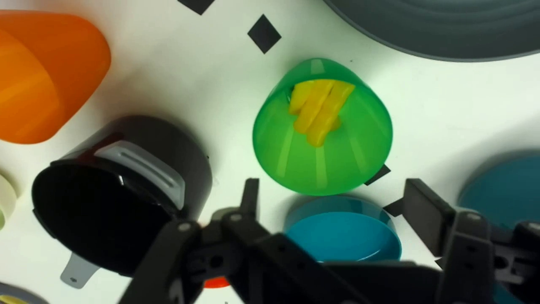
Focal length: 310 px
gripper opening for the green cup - 0.078 metres
